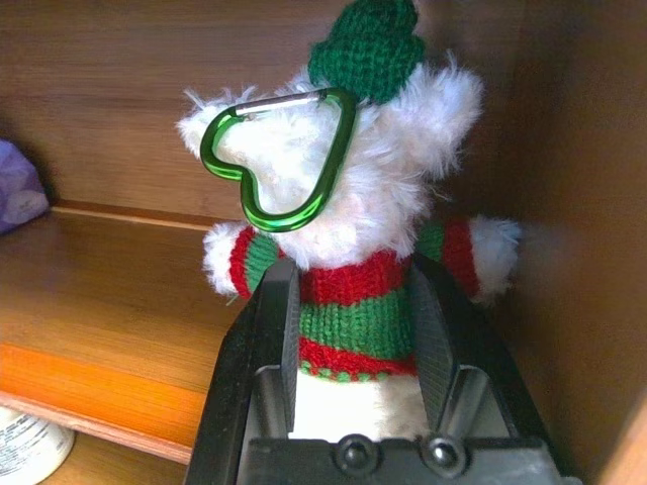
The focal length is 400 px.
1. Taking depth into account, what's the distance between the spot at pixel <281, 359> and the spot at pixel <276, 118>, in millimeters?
Best guess: 58 mm.
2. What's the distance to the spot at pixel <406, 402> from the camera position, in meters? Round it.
Roughly 0.11 m.
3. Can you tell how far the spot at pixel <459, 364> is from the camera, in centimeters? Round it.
About 7 cm from the camera.
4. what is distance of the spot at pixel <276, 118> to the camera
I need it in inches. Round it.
The spot at pixel <276, 118> sits about 4 in away.
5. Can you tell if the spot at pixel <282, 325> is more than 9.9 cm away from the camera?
No
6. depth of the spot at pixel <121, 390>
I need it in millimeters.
Around 179 mm.
